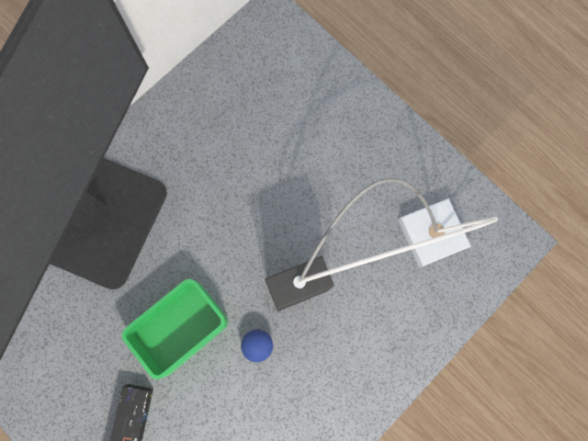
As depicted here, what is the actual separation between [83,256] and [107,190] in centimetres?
13.0

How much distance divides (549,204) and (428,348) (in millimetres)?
958

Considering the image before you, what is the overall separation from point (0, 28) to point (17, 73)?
143.6 cm

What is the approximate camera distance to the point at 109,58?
77.0cm

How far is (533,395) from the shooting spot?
1576mm

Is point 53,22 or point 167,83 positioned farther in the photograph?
point 167,83

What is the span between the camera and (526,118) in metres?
1.74

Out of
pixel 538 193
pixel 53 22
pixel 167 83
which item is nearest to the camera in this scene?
pixel 53 22

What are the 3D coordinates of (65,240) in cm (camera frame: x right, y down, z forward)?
(-42.1, 3.6, 98.5)

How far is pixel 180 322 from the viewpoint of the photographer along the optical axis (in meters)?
0.97

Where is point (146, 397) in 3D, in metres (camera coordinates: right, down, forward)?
(-0.251, 0.301, 0.910)

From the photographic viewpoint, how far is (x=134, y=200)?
1001 millimetres

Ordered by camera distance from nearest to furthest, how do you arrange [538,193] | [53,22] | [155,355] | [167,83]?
[53,22] < [155,355] < [167,83] < [538,193]

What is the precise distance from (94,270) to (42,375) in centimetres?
20.3

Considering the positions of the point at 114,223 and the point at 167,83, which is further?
the point at 167,83

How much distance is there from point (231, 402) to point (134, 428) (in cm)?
16.6

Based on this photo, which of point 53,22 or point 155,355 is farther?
point 155,355

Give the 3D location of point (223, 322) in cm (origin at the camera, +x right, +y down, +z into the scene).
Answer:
(-12.0, 17.5, 91.1)

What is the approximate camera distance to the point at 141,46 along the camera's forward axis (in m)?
0.93

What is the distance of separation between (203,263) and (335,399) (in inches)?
13.49

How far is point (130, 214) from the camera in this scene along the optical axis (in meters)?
1.00

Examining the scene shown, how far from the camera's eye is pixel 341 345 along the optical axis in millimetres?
967

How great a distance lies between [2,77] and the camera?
0.57 m
